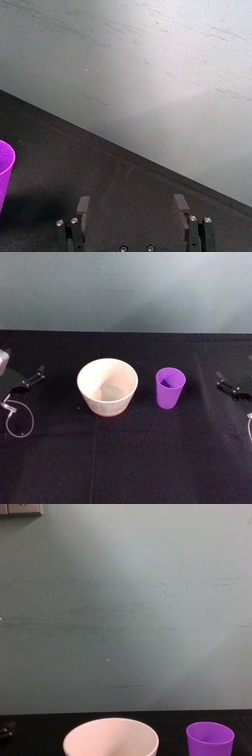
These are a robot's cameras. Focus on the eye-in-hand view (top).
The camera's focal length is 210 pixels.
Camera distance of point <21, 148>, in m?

It's 0.333 metres away.

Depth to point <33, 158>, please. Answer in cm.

It's roughly 32.5 centimetres from the lens.

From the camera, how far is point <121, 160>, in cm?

The depth is 39.2 centimetres.

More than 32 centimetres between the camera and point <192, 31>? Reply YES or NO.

YES

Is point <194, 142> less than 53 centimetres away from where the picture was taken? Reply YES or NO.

NO

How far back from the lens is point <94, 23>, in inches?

25.6 inches from the camera.

